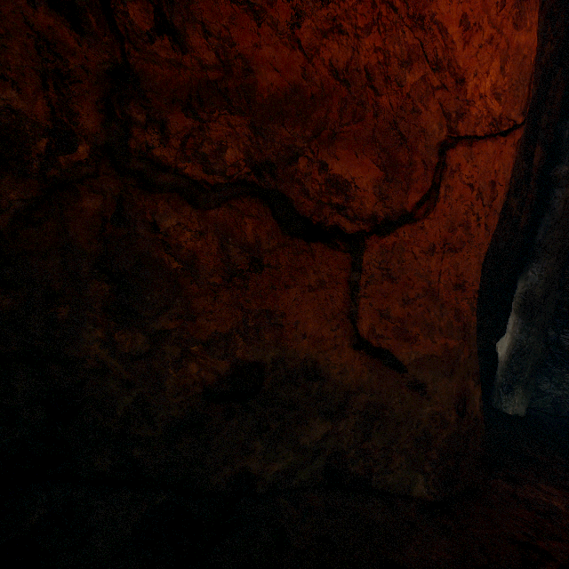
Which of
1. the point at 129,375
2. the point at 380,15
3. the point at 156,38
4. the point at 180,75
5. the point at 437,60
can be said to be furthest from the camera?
the point at 437,60

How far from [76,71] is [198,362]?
1.08 metres

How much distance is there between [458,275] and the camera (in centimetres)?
190

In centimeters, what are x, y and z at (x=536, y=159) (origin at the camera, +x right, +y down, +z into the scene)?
(282, -140, 318)

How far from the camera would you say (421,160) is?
159 cm

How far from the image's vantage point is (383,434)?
61.4 inches

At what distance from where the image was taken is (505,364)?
10.6ft

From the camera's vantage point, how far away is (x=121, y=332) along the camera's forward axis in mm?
1087

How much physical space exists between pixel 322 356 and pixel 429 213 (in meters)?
1.05

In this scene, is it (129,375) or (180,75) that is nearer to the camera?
(180,75)

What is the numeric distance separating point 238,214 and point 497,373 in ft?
12.0

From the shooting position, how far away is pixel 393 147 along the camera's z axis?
1.50m

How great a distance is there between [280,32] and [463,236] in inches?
61.8

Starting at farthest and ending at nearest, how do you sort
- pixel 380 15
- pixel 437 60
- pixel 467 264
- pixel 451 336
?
pixel 467 264 → pixel 451 336 → pixel 437 60 → pixel 380 15

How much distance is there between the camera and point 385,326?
1609 mm

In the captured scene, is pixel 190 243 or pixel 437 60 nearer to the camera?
pixel 190 243

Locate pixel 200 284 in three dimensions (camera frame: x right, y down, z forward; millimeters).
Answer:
(-350, -2, 1186)

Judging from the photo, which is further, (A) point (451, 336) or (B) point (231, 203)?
(A) point (451, 336)

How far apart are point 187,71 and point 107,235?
651mm

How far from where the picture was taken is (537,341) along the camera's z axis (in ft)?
10.2

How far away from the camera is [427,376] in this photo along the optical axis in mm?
1646

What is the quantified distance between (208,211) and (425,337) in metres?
1.40

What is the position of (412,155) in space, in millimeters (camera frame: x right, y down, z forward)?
(701, -706, 1553)
